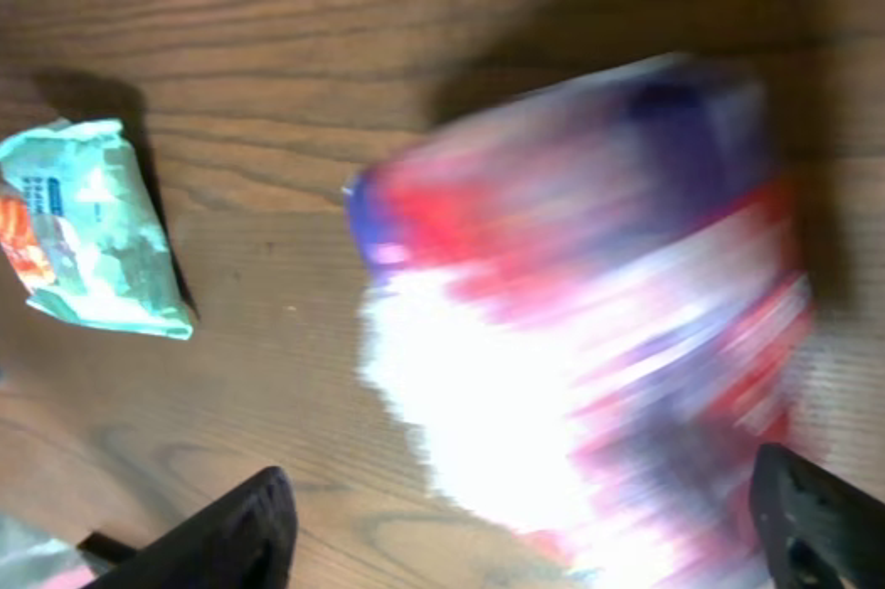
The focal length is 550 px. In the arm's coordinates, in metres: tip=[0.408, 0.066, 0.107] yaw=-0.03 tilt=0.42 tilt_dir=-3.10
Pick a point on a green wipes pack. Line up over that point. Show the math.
Green wipes pack: at (76, 224)
Where the gripper would land: (581, 374)
Error right in the image ≈ -0.267 m
Error up in the image ≈ -0.011 m (as if seen from straight overhead; perspective puts the point's pixel above the landing spot)
Image right, in the arm's axes = (cos(yaw), sin(yaw)) = (cos(-0.03), sin(-0.03)) = (1.000, -0.030)
Image up, in the arm's axes = (-sin(yaw), cos(yaw)) = (0.030, 1.000)
Move = error right · image right + error up · image up = -0.267 · (1.000, -0.030) + (-0.011) · (0.030, 1.000) = (-0.267, -0.003) m
Goal = tip + move = (0.408, 0.066) + (-0.267, -0.003) = (0.141, 0.063) m
Distance to move = √((-0.267)² + (-0.003)²) = 0.267 m
Already lined up (within 0.02 m)? 0.267 ≥ 0.02, so no
